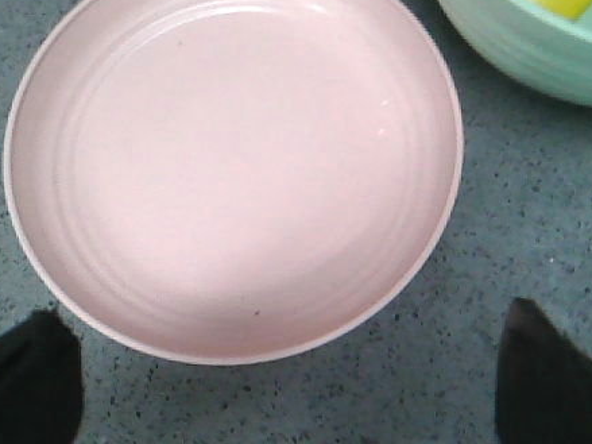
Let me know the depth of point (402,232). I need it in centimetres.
28.1cm.
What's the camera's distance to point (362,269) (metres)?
0.280m.
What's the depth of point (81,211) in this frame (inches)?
11.7in.
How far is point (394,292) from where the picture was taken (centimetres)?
26.0cm.
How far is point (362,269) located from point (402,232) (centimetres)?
2.3cm.
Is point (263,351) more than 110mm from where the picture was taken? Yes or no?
Yes.
